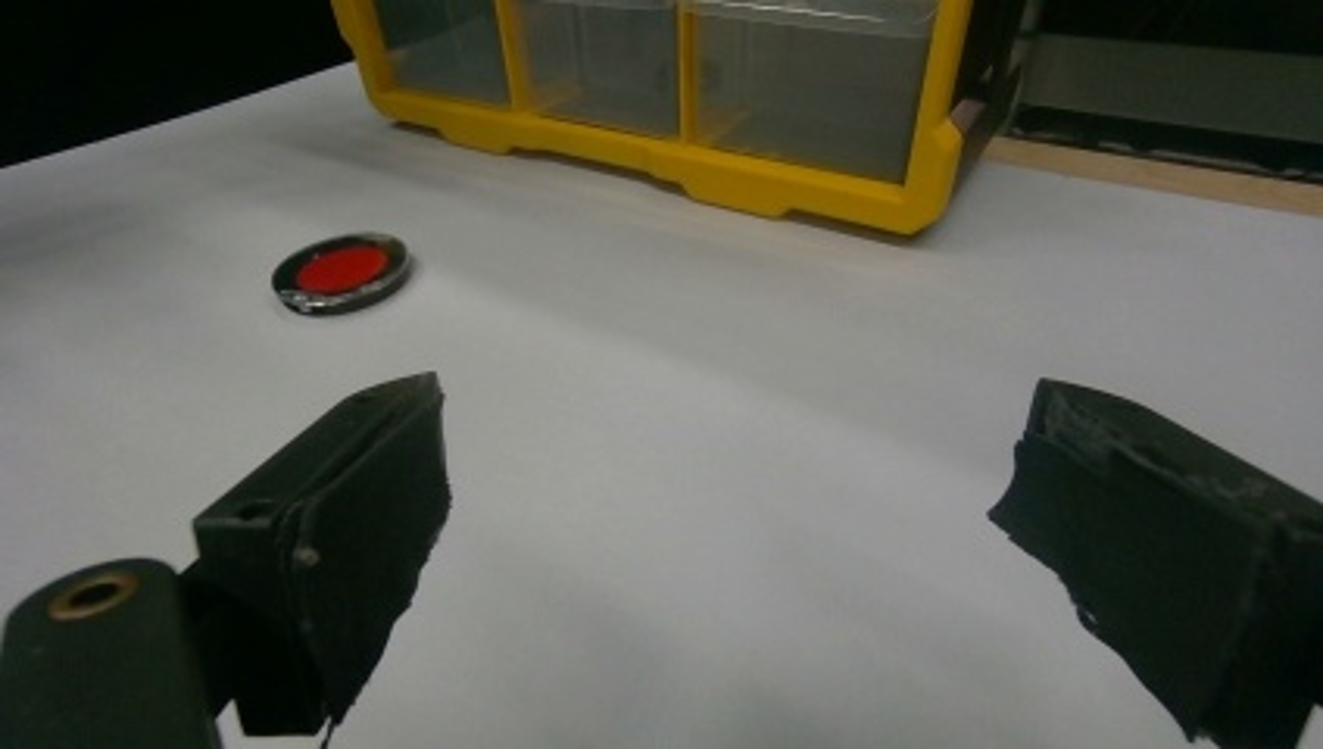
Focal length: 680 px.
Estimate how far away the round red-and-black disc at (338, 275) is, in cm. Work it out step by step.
Actual span ≈ 5.8 cm
Edges: (279, 295), (407, 253)
Span in the image = √((407 - 279)² + (295 - 253)²) = 135 px
Distance = focal length · actual span / span in the image = 680 · 5.8 / 135 = 29.2 cm
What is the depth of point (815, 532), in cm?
19.8
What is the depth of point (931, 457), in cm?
21.7
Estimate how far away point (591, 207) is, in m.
0.37
